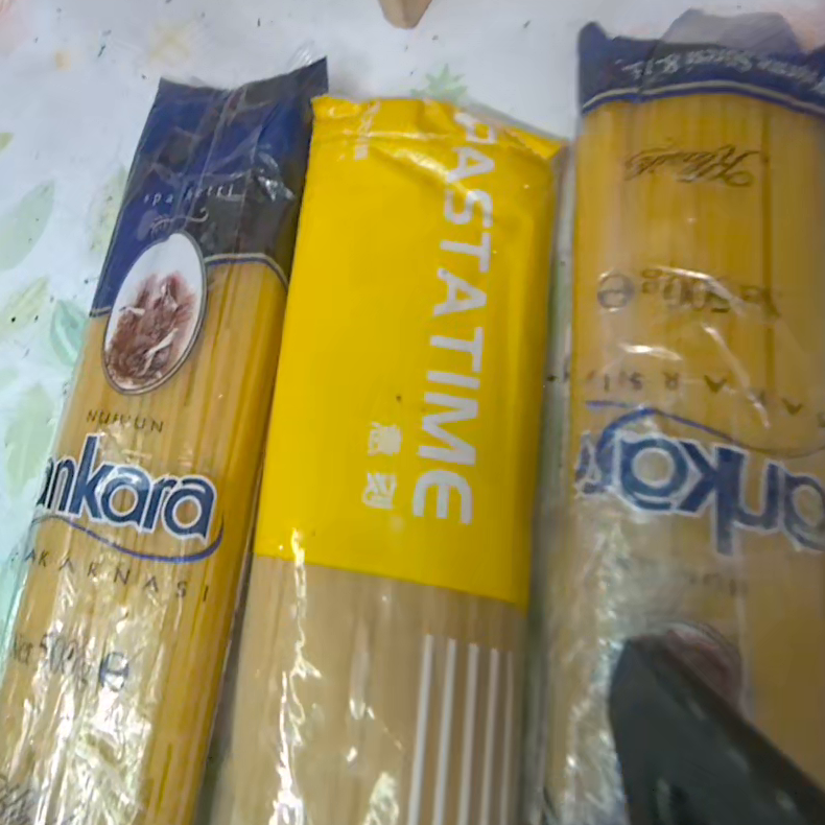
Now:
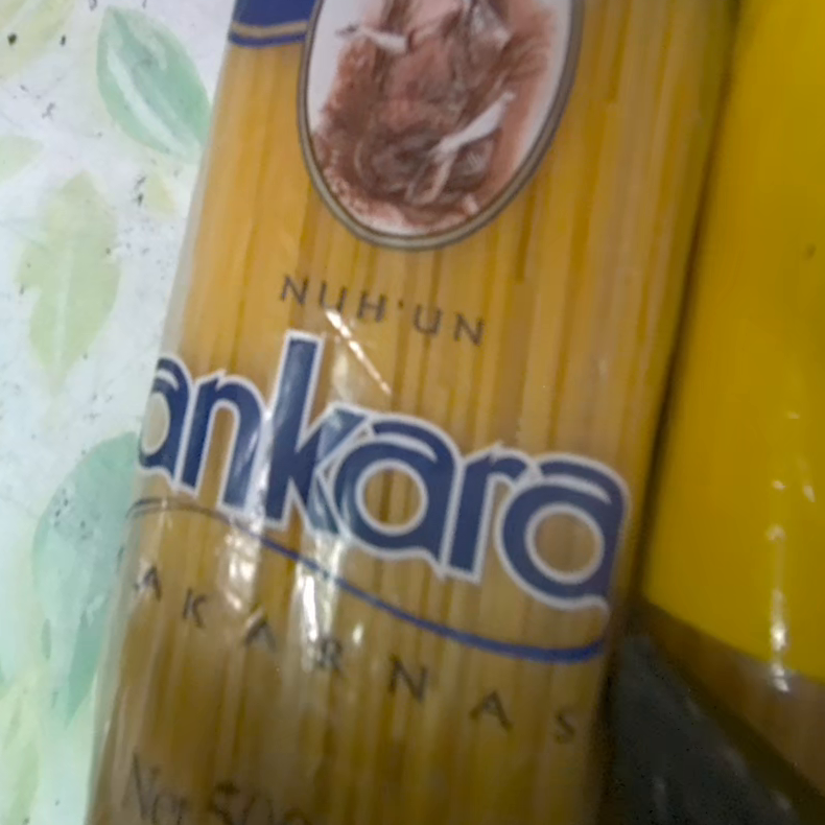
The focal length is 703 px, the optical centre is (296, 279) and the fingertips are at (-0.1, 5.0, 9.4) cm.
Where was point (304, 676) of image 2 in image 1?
[82, 581]
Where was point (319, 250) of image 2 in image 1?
[105, 399]
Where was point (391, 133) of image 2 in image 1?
[133, 348]
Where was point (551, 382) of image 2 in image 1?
[194, 447]
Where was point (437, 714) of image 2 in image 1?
[133, 591]
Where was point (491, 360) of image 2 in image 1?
[168, 439]
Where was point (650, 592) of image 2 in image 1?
[251, 548]
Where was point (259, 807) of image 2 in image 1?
[60, 641]
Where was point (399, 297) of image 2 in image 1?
[130, 415]
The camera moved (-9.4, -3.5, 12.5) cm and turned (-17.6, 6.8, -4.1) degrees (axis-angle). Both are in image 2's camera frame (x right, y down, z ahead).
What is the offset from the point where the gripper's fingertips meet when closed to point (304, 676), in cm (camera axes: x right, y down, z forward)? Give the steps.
Same point in image 1: (82, 581)
Lens distortion: small
Without the rotation = (82, 581) rotated by (17.6, -6.8, 4.1) degrees = (-6, 338)
Disparity in y = 338 − 676 = -338 px
Pixels from centre = 338 − 279 = 59 px
Depth = (focal length × move down − pixels from centre × move ahead) ÷ disparity = (703 × (-3.5) − 59 × 12.5) ÷ (-338) = (-2460.5 − 737.5) ÷ (-338) = -3198 ÷ (-338) = 9.5 cm
Right of the camera ≈ 0.1 cm
Down from the camera ≈ 5.0 cm
From the fingertips = (right, down, depth) − fingertips = (0.1, 5.0, 9.5) − (-0.1, 5.0, 9.4) = (0.2, 0.0, 0.1) cm
Would the fingertips close on that exact spot? yes
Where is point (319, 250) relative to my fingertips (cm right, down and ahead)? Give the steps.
Same point in image 1: (105, 399)
Lens distortion: small
Without the rotation = (105, 399) rotated by (17.6, -6.8, 4.1) degrees = (11, 164)
Disparity in x = 11 − 319 = -308 px
Pixels from centre = 11 − 296 = -285 px
Depth = (focal length × move right − pixels from centre × move ahead) ÷ disparity = (703 × (-9.4) − (-285) × 12.5) ÷ (-308) = (-6608.2 − (-3562.5)) ÷ (-308) = -3045.7 ÷ (-308) = 9.9 cm
Right of the camera = (x − centre x) × depth ÷ focal length = (319 − 296) × 9.9 ÷ 703 = 0.3 cm
Down from the camera = (y − centre y) × depth ÷ focal length = (250 − 279) × 9.9 ÷ 703 = -0.4 cm
From the fingertips = (right, down, depth) − fingertips = (0.3, -0.4, 9.9) − (-0.1, 5.0, 9.4) = (0.4, -5.4, 0.5) cm
Would the fingertips close on that exact spot? no
